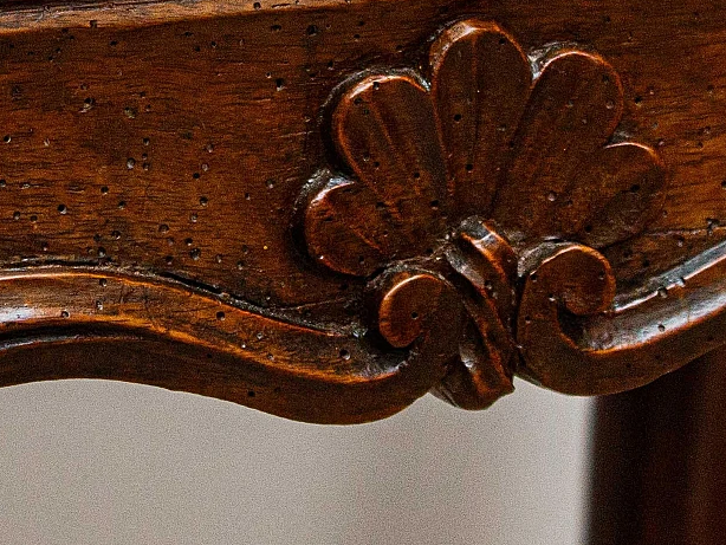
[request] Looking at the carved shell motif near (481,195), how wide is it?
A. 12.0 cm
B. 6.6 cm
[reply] A. 12.0 cm
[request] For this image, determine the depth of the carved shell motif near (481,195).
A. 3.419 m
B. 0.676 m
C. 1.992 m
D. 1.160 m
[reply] D. 1.160 m
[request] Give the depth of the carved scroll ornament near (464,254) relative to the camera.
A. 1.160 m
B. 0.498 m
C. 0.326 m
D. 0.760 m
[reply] A. 1.160 m
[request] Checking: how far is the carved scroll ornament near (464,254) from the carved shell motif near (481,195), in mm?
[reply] 22 mm.
